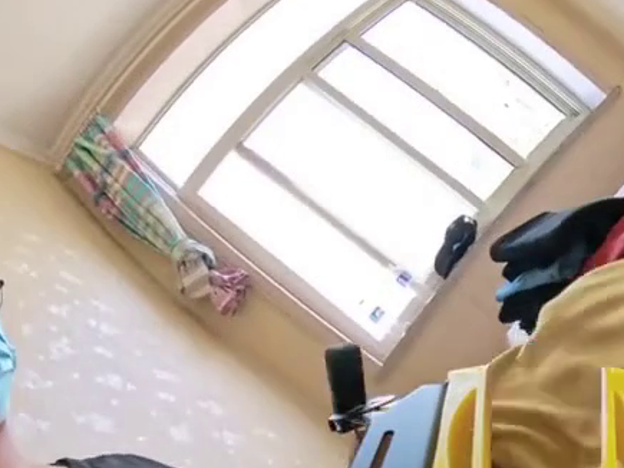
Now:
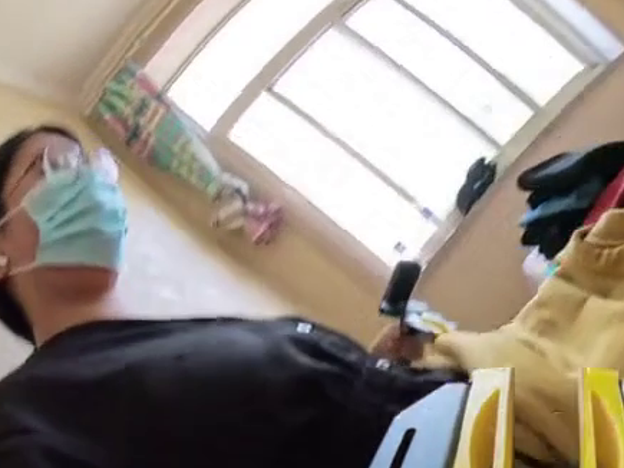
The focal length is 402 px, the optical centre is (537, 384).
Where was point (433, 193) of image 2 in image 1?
[411, 255]
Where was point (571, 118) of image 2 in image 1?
[553, 173]
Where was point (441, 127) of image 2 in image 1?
[417, 183]
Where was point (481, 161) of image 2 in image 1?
[460, 219]
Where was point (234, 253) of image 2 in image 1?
[201, 323]
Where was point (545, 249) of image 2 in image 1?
[526, 324]
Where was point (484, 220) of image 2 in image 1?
[464, 284]
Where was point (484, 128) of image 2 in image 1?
[463, 183]
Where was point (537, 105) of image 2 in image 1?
[517, 158]
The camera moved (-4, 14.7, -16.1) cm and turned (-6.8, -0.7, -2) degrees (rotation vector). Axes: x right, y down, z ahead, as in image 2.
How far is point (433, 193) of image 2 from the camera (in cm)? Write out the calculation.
Same point in image 1: (411, 255)
Lens distortion: too large to triangulate
Depth ≈ 227.9 cm
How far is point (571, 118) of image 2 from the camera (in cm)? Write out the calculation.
Same point in image 1: (553, 173)
Lens distortion: too large to triangulate
Depth ≈ 205.2 cm
